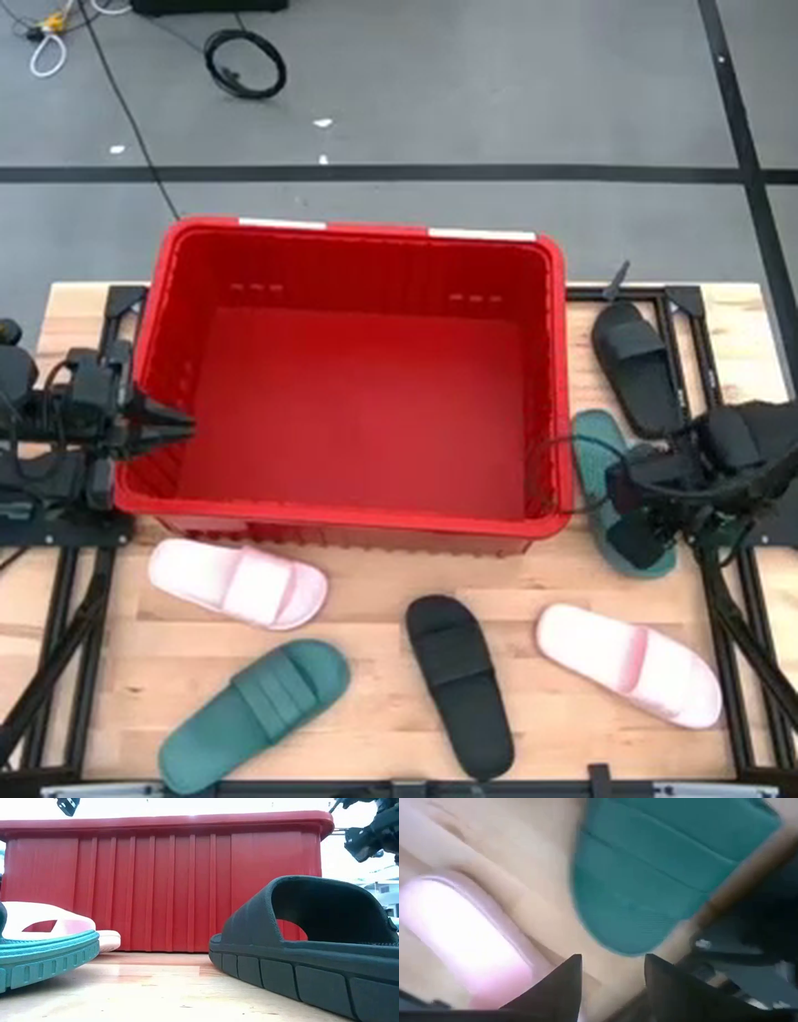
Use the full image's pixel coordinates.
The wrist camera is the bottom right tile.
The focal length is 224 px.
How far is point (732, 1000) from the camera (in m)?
0.064
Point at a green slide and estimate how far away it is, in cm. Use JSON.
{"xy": [665, 879], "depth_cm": 16.5}
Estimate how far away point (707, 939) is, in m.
0.188
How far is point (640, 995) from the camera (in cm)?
23.3
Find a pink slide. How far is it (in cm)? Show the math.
Location: (467, 941)
Endpoints: (440, 957), (501, 909)
Span in the image = sqrt((501 - 440)^2 + (957 - 909)^2) = 78 px
Real span: about 7.3 cm
Distance = focal length * real span / span in the image = 224 * 7.3 / 78 = 21.0 cm
